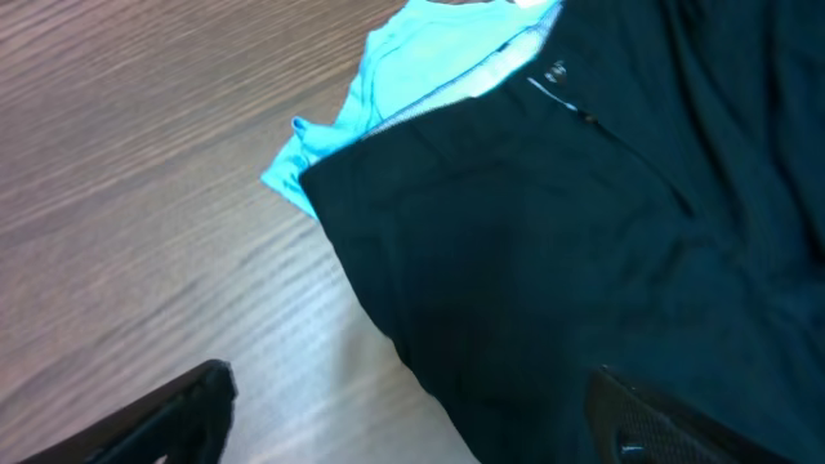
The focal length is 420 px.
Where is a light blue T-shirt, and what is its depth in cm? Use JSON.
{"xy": [413, 65], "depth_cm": 31.5}
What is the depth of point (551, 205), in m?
0.303
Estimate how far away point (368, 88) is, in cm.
31.2
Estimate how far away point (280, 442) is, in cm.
27.9
